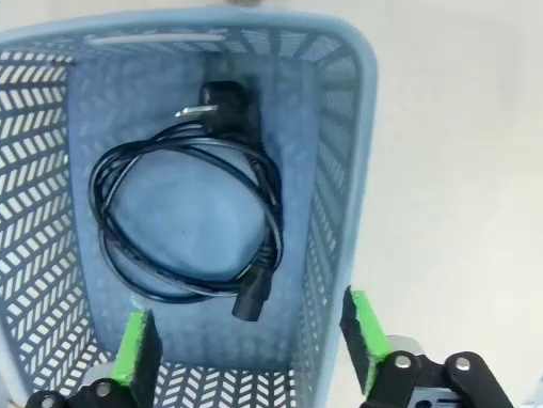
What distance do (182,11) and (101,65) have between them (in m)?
0.160

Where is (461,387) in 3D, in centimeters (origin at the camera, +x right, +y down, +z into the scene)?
(5.1, 4.8, 8.7)

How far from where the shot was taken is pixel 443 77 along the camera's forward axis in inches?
10.44

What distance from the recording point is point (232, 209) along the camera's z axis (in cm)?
30.7

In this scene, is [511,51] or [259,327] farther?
[259,327]

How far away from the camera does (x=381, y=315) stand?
33.6cm

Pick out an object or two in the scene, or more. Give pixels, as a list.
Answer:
- coiled cable (188, 225)

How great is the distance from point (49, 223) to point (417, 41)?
1.032 feet

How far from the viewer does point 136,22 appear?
148mm

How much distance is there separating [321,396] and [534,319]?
27.8 centimetres

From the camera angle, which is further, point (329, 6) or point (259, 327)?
point (259, 327)

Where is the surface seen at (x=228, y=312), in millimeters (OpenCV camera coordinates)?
(-38, 97, 338)

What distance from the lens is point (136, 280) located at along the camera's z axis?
33.1 centimetres

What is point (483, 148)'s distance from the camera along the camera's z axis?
28.1cm

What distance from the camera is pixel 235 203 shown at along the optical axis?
30.5cm

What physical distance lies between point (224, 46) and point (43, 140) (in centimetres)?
15.1

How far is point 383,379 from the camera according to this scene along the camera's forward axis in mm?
93

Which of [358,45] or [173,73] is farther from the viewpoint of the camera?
[173,73]
